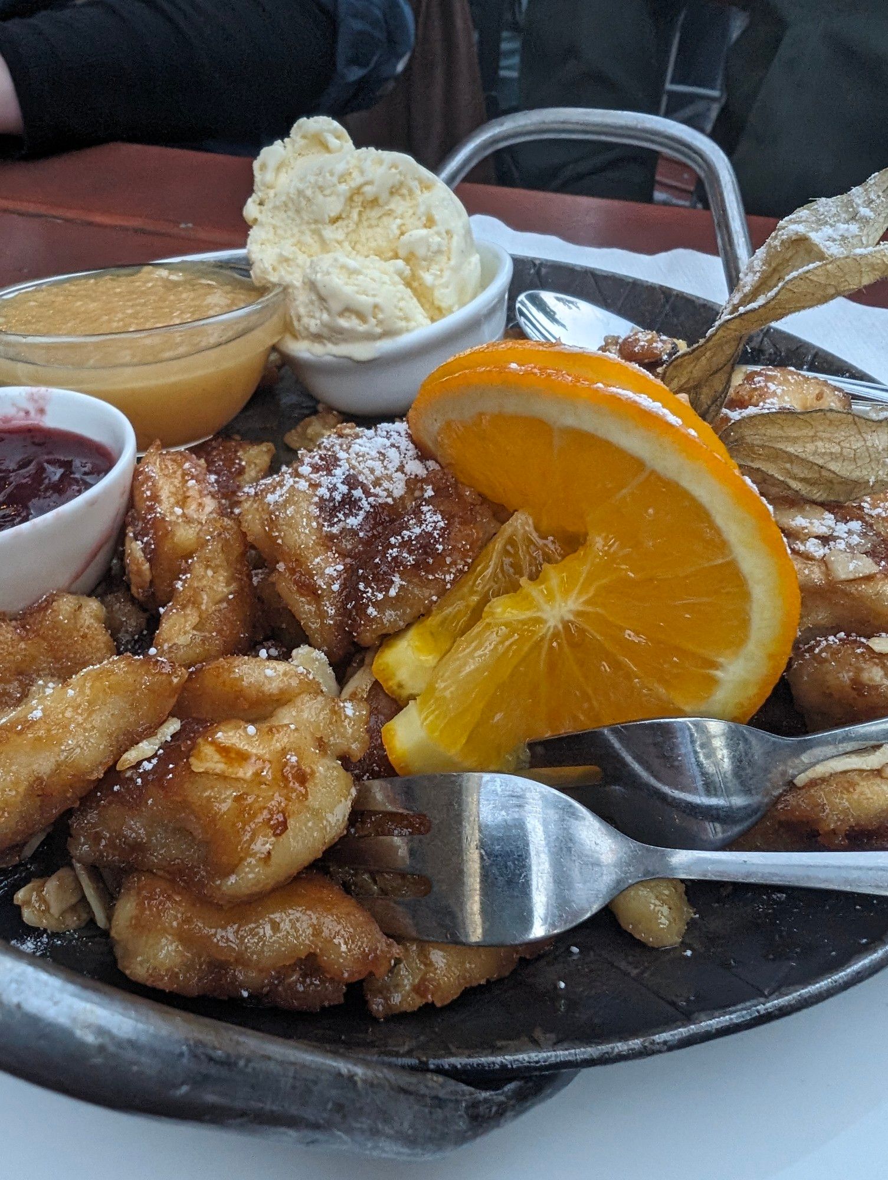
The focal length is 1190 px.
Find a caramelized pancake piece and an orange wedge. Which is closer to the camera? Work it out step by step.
Caramelized pancake piece: pixel (230, 799), depth ≈ 20.2 cm
Orange wedge: pixel (620, 589), depth ≈ 22.3 cm
Comparison: 20.2 < 22.3
Closer to the camera: caramelized pancake piece
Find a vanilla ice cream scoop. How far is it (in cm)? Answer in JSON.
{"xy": [357, 239], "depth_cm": 31.2}
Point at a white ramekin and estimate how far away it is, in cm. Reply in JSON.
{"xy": [410, 350], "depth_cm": 30.9}
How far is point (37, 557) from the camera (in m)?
0.25
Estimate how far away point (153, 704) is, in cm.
21.2
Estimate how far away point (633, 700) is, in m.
0.23
